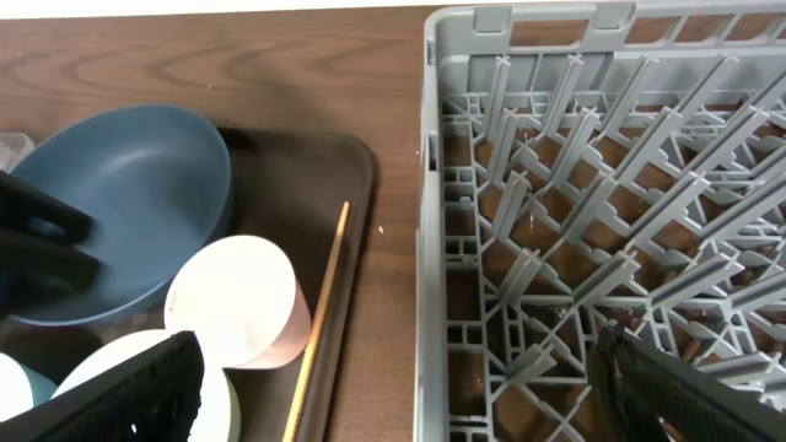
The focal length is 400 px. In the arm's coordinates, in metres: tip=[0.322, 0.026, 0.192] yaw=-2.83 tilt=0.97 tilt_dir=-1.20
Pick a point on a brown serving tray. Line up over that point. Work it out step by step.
Brown serving tray: at (301, 172)
Going straight down, the gripper lands at: (411, 417)
Gap right in the picture ≈ -0.100 m
Gap up in the picture ≈ 0.208 m
Picture right, in the arm's axes = (cos(yaw), sin(yaw)) = (cos(-2.83), sin(-2.83)) = (-0.952, -0.307)
Picture up, in the arm's axes = (-sin(yaw), cos(yaw)) = (0.307, -0.952)
Move = gap right × picture right + gap up × picture up = -0.100 × (-0.952, -0.307) + 0.208 × (0.307, -0.952) = (0.159, -0.167) m
Target = tip + move = (0.322, 0.026) + (0.159, -0.167) = (0.481, -0.141) m
Length of the move = √(0.159² + (-0.167)²) = 0.231 m
Already lined up (within 0.02 m)? 0.231 ≥ 0.02, so no
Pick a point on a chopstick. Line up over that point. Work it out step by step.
Chopstick: at (292, 421)
Going straight down, the gripper lands at: (411, 417)
Gap right in the picture ≈ -0.081 m
Gap up in the picture ≈ 0.001 m
Picture right, in the arm's axes = (cos(yaw), sin(yaw)) = (cos(-2.83), sin(-2.83)) = (-0.952, -0.307)
Picture up, in the arm's axes = (-sin(yaw), cos(yaw)) = (0.307, -0.952)
Move = gap right × picture right + gap up × picture up = -0.081 × (-0.952, -0.307) + 0.001 × (0.307, -0.952) = (0.077, 0.024) m
Target = tip + move = (0.322, 0.026) + (0.077, 0.024) = (0.399, 0.050) m
Length of the move = √(0.077² + 0.024²) = 0.081 m
Already lined up (within 0.02 m)? 0.081 ≥ 0.02, so no
